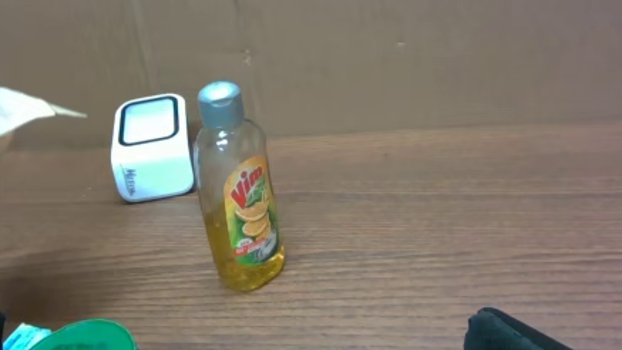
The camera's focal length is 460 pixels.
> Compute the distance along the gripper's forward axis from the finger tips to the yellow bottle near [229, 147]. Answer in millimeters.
232
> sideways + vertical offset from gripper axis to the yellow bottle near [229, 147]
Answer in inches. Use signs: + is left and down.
(+0.5, +2.3)
